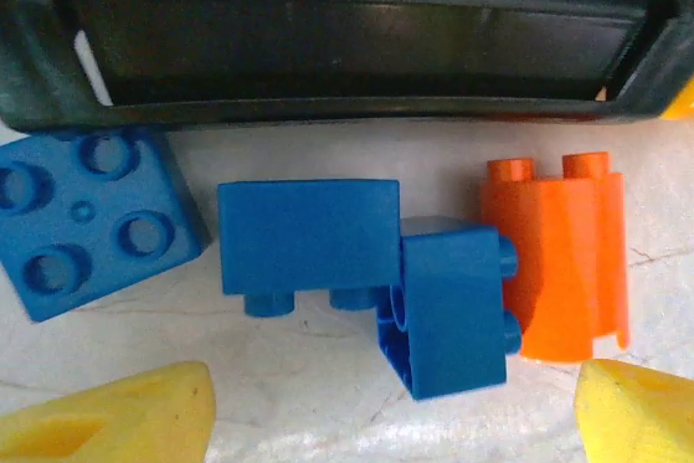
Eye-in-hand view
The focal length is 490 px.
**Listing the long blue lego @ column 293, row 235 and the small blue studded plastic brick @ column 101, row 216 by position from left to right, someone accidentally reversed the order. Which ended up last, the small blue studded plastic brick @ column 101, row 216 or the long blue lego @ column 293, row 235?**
the small blue studded plastic brick

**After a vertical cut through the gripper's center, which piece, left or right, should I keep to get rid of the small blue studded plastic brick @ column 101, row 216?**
right

